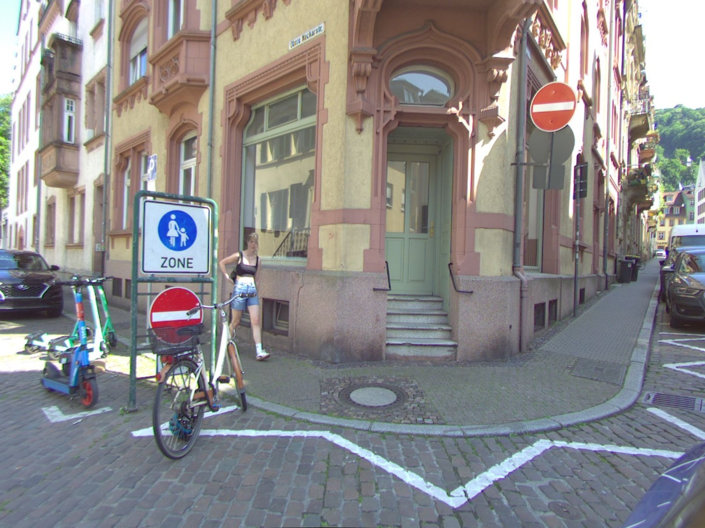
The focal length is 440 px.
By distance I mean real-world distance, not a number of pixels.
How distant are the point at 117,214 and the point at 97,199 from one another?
2.03 m

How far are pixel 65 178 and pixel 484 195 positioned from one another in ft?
49.8

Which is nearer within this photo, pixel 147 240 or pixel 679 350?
pixel 147 240

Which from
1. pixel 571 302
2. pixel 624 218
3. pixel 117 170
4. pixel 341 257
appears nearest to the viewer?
pixel 341 257

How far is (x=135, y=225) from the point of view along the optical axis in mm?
4266

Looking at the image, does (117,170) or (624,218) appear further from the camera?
(624,218)

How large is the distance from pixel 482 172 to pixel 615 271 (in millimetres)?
15437

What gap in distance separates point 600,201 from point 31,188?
25674 mm

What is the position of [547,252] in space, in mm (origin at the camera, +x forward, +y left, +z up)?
(9398, -4049, 232)

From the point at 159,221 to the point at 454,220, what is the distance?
3927 mm

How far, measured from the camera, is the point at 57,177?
587 inches

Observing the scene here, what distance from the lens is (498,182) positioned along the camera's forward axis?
20.1ft

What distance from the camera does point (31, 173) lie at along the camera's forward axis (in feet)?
72.4

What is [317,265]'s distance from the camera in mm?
6219

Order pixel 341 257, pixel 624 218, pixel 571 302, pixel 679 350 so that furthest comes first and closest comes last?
pixel 624 218 → pixel 571 302 → pixel 679 350 → pixel 341 257

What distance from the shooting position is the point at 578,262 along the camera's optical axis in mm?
11161

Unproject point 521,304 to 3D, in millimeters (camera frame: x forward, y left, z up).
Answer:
(6466, -2425, -560)

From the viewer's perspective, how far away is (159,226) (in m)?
4.43

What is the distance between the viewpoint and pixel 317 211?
624cm

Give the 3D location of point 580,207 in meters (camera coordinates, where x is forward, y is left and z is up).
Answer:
(12.05, -6.04, 1.44)

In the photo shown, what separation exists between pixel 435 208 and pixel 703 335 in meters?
5.41

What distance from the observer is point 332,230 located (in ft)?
19.8

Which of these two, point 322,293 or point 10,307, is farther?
point 10,307
